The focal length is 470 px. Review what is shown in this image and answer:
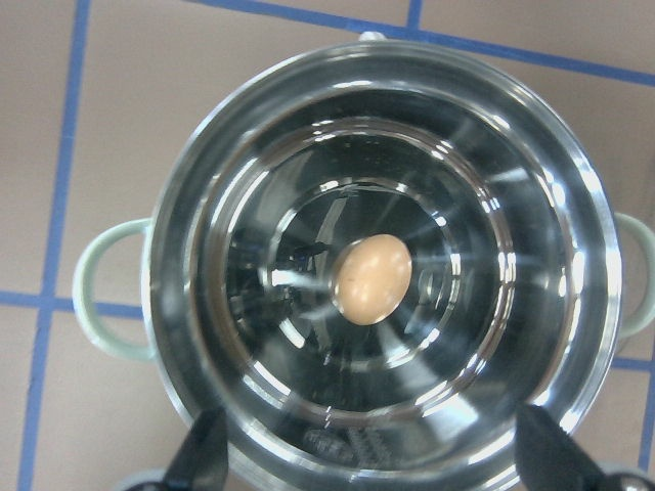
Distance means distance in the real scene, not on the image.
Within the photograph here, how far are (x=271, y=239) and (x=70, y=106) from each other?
20.7 cm

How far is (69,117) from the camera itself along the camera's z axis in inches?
15.04

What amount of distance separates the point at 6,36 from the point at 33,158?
3.84 inches

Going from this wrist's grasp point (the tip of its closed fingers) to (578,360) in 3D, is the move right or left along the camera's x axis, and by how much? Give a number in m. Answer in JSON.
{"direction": "right", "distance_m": 0.133}

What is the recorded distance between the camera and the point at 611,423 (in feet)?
1.438

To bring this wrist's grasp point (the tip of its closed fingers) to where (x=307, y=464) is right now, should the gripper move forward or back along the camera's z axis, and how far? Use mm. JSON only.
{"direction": "forward", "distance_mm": 90}

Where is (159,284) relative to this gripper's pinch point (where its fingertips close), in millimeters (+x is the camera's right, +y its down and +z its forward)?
(-98, -38, 77)

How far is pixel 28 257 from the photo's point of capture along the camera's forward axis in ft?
1.274

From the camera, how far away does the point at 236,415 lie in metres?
0.256

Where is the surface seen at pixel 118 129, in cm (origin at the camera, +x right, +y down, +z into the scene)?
(-17.4, -9.4, 38.6)

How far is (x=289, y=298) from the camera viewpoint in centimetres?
34.2

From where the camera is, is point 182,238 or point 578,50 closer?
point 182,238

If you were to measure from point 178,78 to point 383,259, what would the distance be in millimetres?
223

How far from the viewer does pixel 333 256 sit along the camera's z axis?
34.7 centimetres

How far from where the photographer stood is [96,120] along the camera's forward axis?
38.4 cm

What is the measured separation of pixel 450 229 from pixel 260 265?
141mm

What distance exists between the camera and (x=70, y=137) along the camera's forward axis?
38.3 centimetres

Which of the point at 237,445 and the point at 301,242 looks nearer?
the point at 237,445

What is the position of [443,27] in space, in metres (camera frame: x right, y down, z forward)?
(0.094, -0.183, 0.398)

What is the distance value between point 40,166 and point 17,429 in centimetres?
22.4

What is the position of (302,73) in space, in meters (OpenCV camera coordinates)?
(-0.016, -0.091, 0.250)

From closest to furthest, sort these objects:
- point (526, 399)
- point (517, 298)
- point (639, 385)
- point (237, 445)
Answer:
1. point (237, 445)
2. point (526, 399)
3. point (517, 298)
4. point (639, 385)

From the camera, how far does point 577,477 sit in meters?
0.110

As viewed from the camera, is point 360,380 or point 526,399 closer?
point 526,399

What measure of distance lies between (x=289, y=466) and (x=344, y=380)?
0.097 metres

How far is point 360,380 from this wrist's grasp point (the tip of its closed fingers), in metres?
0.181

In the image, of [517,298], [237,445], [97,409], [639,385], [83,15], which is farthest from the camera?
[639,385]
